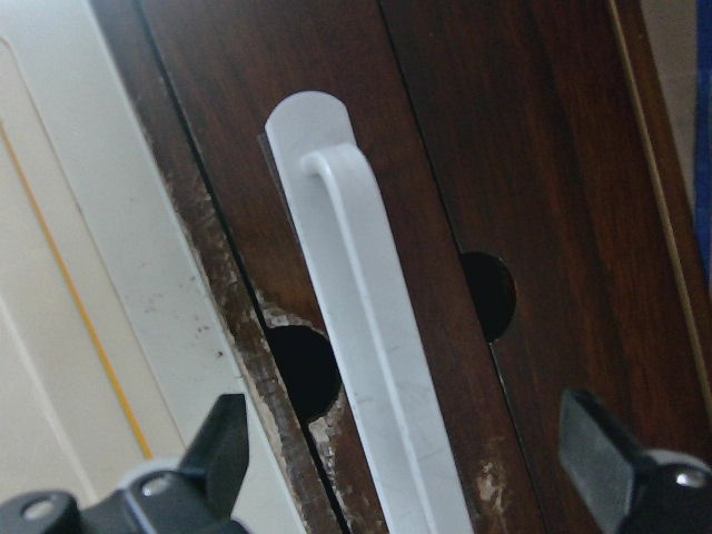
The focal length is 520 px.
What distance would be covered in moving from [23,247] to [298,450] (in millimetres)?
115

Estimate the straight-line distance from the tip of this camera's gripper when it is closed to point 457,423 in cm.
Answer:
6.3

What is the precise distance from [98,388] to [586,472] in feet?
0.504

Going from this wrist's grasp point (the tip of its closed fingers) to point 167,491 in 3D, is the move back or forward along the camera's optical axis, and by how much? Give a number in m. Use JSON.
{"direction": "back", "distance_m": 0.065}

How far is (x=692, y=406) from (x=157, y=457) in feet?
0.774

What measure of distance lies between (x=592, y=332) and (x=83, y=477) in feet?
0.674

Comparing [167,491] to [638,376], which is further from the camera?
[638,376]

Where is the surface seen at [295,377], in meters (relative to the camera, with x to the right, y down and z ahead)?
(-0.026, 0.041, 0.191)

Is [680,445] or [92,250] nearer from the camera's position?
[92,250]

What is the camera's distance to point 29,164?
0.542ft

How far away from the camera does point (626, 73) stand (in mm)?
219

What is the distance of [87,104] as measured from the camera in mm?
168

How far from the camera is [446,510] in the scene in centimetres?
17.2

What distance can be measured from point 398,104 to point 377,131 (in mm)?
13

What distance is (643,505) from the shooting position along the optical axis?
0.281 feet

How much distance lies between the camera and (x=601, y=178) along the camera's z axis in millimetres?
220

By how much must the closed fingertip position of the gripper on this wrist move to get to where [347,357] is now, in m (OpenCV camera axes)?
(-0.018, -0.006, 0.026)

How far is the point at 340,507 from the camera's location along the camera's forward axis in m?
0.198

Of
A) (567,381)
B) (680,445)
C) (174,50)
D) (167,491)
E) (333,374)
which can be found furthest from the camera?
(680,445)

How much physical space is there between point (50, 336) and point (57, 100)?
0.251 feet

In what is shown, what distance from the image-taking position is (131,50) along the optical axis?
0.166 meters

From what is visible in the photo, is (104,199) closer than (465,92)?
Yes

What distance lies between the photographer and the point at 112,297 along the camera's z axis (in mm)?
176

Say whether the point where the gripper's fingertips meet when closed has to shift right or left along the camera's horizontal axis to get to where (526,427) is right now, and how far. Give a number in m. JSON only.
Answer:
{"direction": "right", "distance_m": 0.057}

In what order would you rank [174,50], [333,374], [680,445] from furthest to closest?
[680,445] > [333,374] > [174,50]

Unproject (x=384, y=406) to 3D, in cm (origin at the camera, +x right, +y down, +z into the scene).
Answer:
(0.7, 5.1, 18.8)

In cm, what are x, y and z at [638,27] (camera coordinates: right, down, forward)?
(11.5, -10.0, 21.8)
